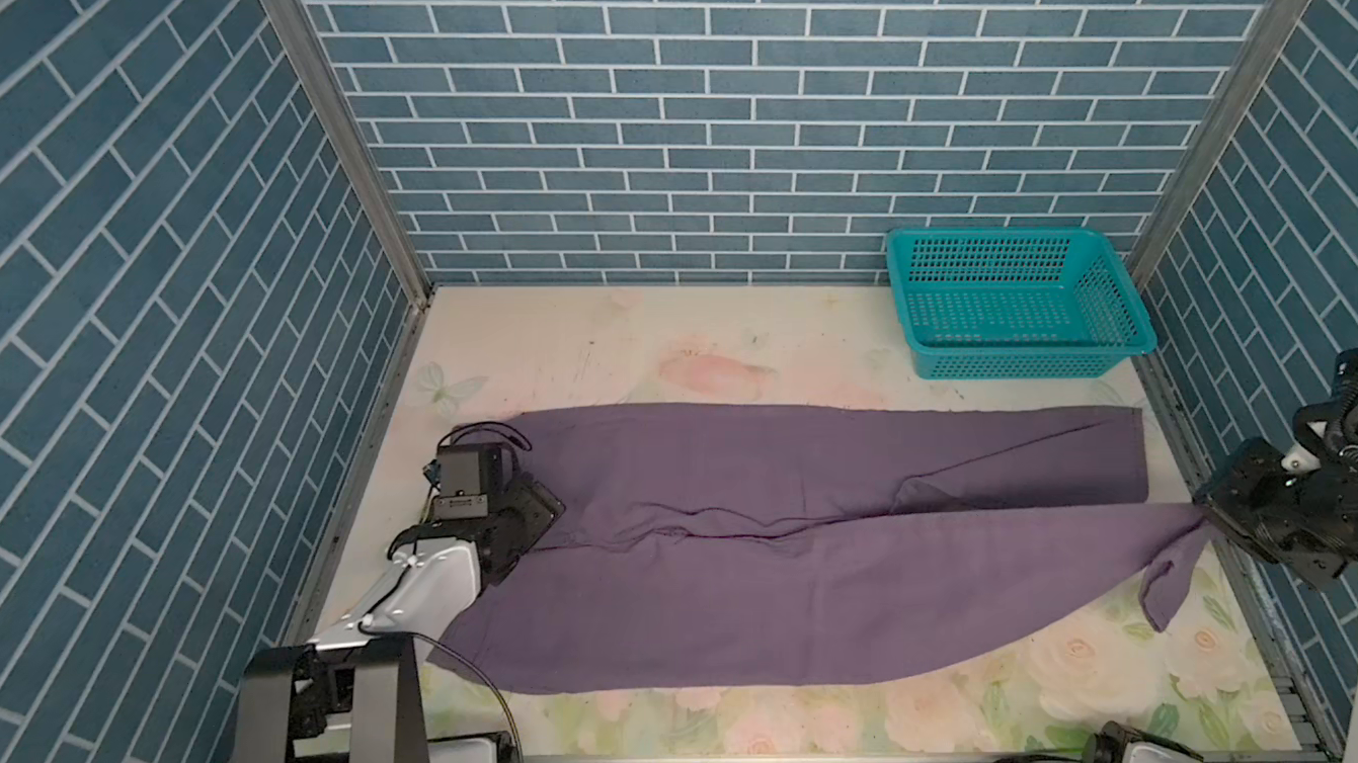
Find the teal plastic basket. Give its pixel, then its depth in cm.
(1048, 304), 121.8 cm
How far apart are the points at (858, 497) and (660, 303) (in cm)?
46.6
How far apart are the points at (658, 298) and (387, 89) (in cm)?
48.6
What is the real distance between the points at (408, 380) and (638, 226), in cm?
41.8
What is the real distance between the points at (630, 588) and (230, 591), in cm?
43.3
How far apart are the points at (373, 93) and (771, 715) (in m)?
0.930
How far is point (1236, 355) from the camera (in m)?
1.006
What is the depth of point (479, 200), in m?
1.136
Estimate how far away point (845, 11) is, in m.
0.916
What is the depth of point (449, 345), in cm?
116.4
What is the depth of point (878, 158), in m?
1.079
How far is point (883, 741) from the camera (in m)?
0.804
